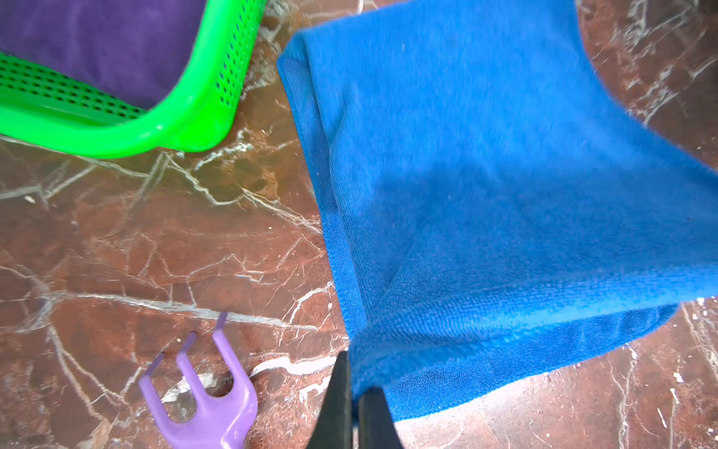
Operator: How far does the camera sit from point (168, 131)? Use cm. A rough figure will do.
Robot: Close to 14 cm.
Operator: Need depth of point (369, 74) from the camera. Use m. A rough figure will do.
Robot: That's 0.22 m.
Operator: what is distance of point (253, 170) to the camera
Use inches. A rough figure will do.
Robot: Its depth is about 9 in.
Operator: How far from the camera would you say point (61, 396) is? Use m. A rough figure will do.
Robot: Around 0.21 m.
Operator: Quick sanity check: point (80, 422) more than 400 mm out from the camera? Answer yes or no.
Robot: no
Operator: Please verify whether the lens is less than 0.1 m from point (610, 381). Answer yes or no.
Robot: no
